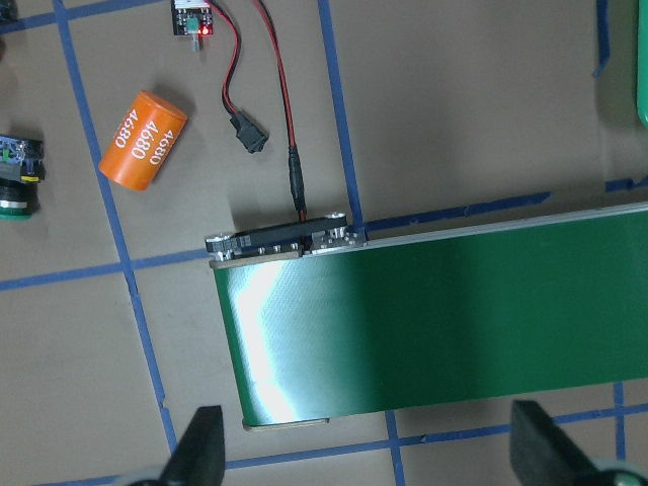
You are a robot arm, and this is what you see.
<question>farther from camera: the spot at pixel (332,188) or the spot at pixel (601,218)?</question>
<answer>The spot at pixel (332,188)</answer>
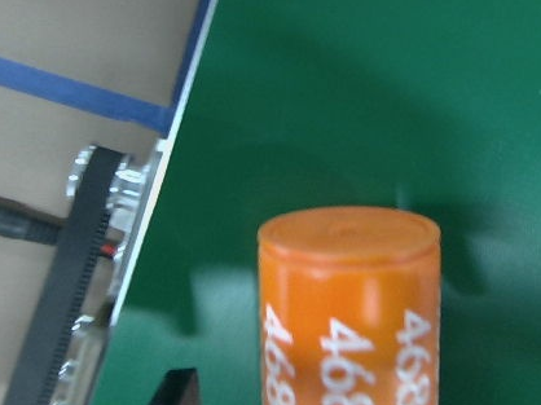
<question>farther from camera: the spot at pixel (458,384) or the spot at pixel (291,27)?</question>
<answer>The spot at pixel (458,384)</answer>
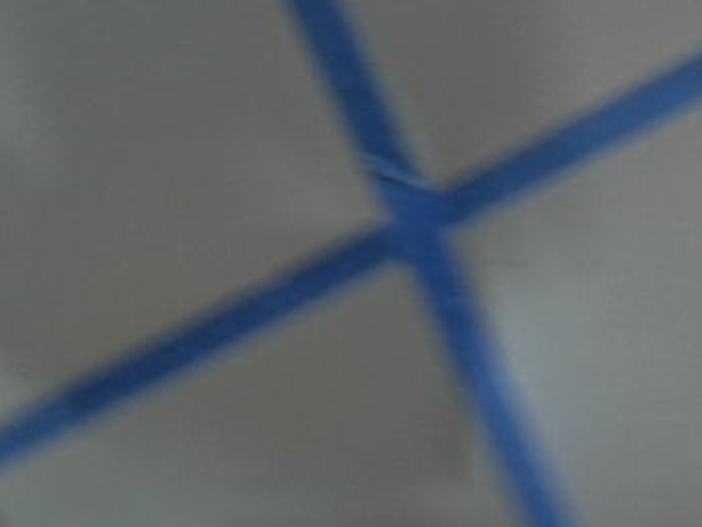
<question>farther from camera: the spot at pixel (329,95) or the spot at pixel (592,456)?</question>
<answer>The spot at pixel (592,456)</answer>
